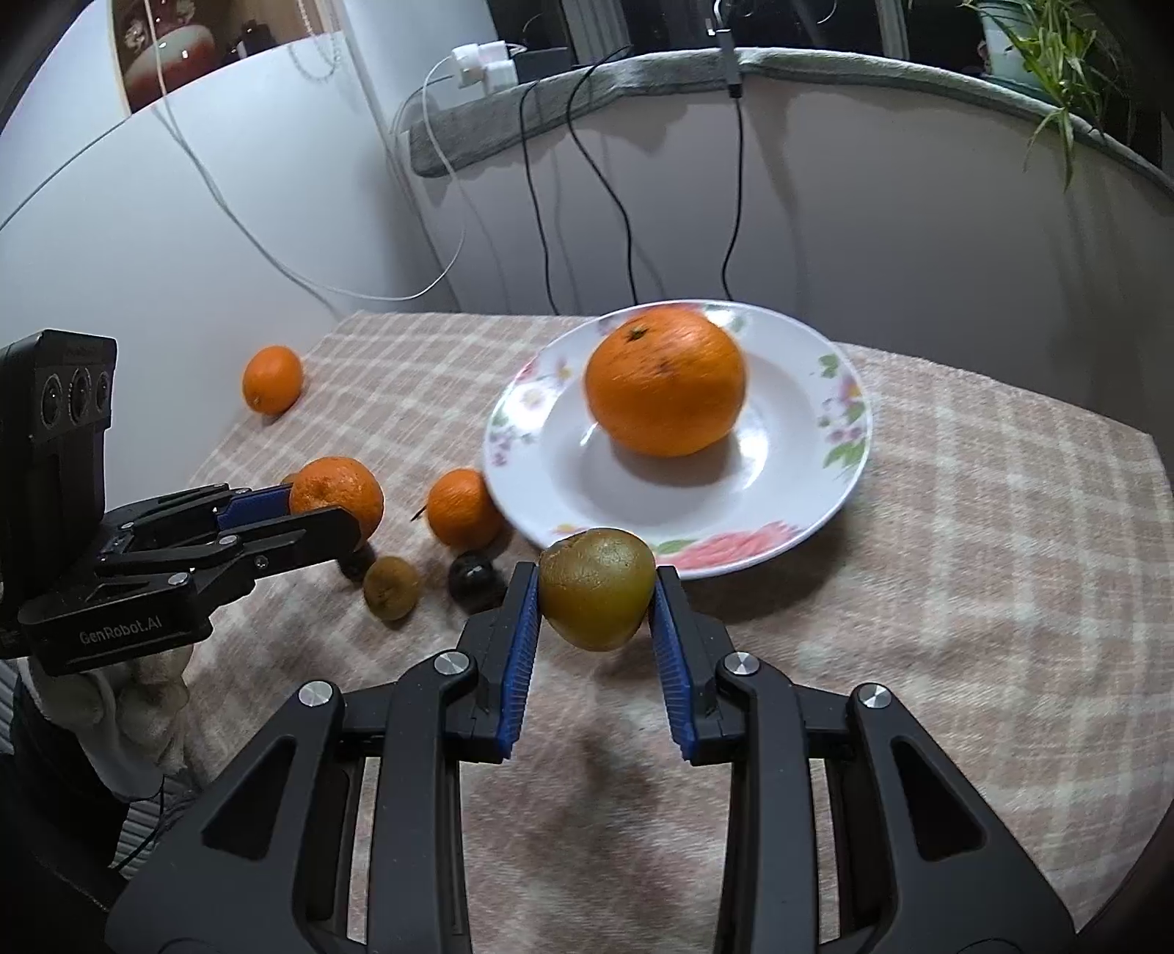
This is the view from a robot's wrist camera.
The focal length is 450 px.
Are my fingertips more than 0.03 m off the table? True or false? True
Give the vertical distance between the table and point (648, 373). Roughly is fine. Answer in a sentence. Its height is 0.06 m.
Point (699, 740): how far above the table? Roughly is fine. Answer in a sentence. Its height is 0.08 m.
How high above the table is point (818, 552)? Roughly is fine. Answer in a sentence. It's 0.00 m up.
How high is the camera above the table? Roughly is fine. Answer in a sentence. The camera is at 0.16 m.
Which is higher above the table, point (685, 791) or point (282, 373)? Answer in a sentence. It's point (282, 373).
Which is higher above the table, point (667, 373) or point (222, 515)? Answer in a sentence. It's point (222, 515).
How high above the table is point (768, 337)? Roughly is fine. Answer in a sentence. It's 0.03 m up.
